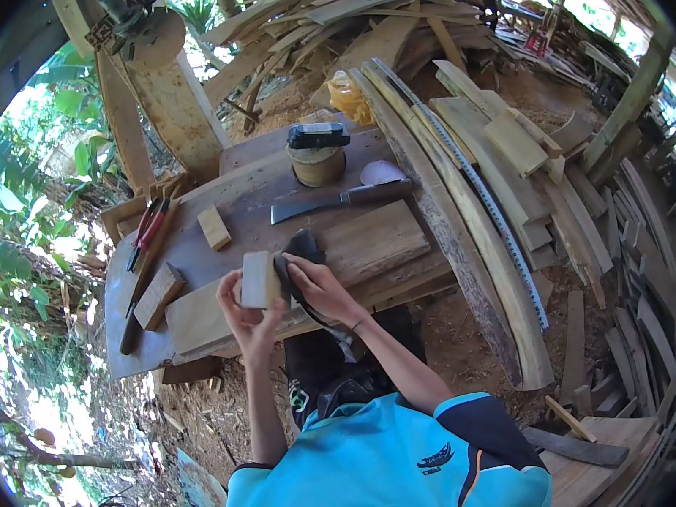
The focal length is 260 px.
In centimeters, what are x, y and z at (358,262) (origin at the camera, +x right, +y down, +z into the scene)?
(3.2, 1.5, 41.7)

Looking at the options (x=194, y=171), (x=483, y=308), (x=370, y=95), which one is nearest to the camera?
(x=483, y=308)

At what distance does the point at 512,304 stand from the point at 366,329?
24.1 cm

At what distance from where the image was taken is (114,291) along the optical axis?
0.454 m

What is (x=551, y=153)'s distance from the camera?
0.369 meters

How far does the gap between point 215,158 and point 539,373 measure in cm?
97.6

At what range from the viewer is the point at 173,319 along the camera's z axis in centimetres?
41.3

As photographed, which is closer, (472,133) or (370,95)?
(472,133)

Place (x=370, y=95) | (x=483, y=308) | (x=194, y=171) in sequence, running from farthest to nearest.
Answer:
(x=194, y=171) → (x=370, y=95) → (x=483, y=308)

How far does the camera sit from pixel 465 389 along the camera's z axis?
97.2cm

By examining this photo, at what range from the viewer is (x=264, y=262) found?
1.013 feet

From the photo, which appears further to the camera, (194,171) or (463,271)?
(194,171)

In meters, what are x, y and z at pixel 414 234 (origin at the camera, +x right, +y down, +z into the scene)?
(0.129, -0.032, 0.426)

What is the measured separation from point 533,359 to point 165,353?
0.654 m

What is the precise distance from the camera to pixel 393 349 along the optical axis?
0.330 metres

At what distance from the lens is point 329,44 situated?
5.523ft

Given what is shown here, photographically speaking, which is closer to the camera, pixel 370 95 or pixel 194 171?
pixel 370 95

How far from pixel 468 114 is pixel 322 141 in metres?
0.319

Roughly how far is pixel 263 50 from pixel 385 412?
2181 mm

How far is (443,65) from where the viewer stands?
57.4 centimetres

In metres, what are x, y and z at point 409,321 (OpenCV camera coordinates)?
(0.170, 0.161, 0.586)

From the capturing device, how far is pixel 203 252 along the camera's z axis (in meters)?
0.470

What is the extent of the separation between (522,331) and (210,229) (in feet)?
1.917
